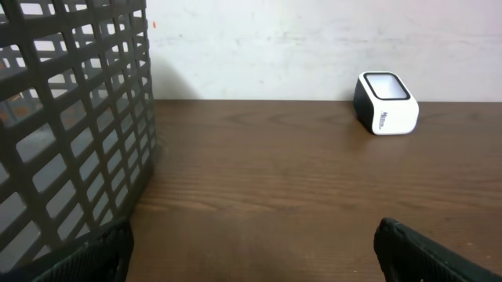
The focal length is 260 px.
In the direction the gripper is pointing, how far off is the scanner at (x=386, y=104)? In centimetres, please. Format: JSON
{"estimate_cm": 36.1}
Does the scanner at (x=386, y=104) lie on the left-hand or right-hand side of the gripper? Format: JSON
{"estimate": "right"}
